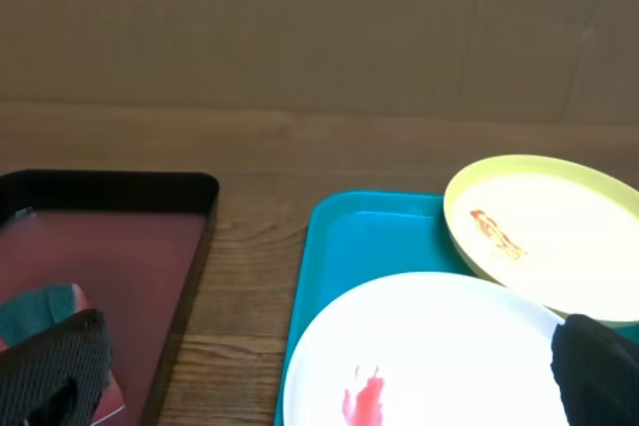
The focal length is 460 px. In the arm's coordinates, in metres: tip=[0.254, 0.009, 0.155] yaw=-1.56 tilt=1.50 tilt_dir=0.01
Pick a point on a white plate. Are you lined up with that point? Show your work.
White plate: pixel (437, 350)
Spot straight below the gripper: below the picture
Offset right in the picture ≈ 0.072 m
Offset up in the picture ≈ 0.126 m
Picture right, in the arm's axes = (cos(yaw), sin(yaw)) = (cos(-1.56), sin(-1.56)) = (0.011, -1.000)
Picture up, in the arm's axes = (-sin(yaw), cos(yaw)) = (1.000, 0.011)
Move = offset right × picture right + offset up × picture up = 0.072 × (0.011, -1.000) + 0.126 × (1.000, 0.011) = (0.127, -0.071) m
New position = tip + move = (0.254, 0.009) + (0.127, -0.071) = (0.381, -0.062) m
Distance to move = √(0.127² + (-0.071)²) = 0.145 m
Lined up (within 0.02 m)? 0.145 ≥ 0.02, so no
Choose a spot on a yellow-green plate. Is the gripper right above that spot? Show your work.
Yellow-green plate: pixel (571, 235)
Spot straight below the gripper: below the picture
Offset right in the picture ≈ 0.208 m
Offset up in the picture ≈ 0.244 m
Picture right, in the arm's axes = (cos(yaw), sin(yaw)) = (cos(-1.56), sin(-1.56)) = (0.011, -1.000)
Picture up, in the arm's axes = (-sin(yaw), cos(yaw)) = (1.000, 0.011)
Move = offset right × picture right + offset up × picture up = 0.208 × (0.011, -1.000) + 0.244 × (1.000, 0.011) = (0.246, -0.205) m
New position = tip + move = (0.254, 0.009) + (0.246, -0.205) = (0.500, -0.196) m
Distance to move = √(0.246² + (-0.205)²) = 0.320 m
Lined up (within 0.02 m)? 0.320 ≥ 0.02, so no
